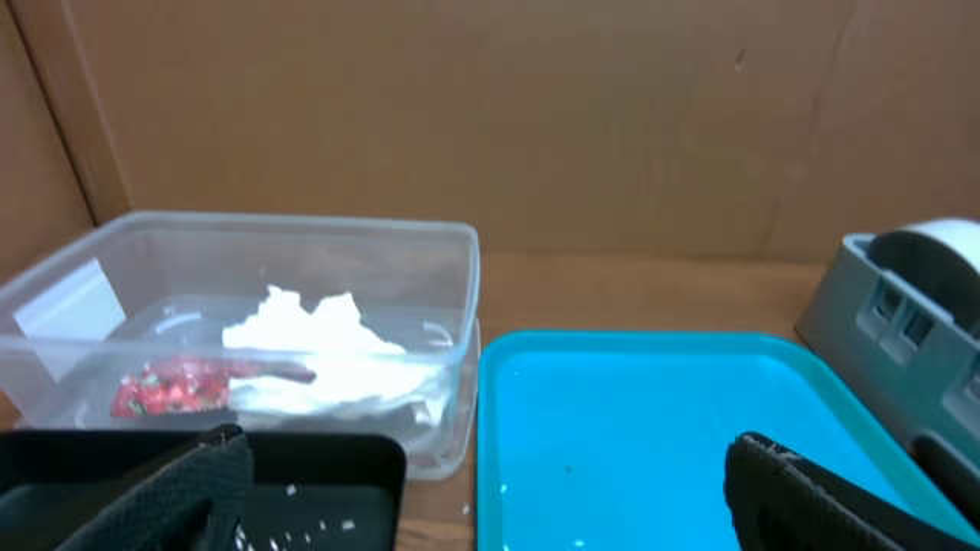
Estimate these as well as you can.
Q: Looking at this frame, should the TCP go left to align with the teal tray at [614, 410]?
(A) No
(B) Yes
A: A
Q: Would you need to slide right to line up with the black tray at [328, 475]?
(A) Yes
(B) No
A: B
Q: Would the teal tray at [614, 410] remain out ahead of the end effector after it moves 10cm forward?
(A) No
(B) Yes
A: B
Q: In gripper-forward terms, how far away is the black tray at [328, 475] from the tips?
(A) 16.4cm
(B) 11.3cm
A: A
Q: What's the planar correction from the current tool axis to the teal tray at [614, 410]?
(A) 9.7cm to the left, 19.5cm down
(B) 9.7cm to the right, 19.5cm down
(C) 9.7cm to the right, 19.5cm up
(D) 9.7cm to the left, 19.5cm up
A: B
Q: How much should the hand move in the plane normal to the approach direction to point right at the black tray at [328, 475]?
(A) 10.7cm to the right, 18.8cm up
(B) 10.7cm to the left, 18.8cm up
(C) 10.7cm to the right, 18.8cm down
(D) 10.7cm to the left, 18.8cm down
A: D
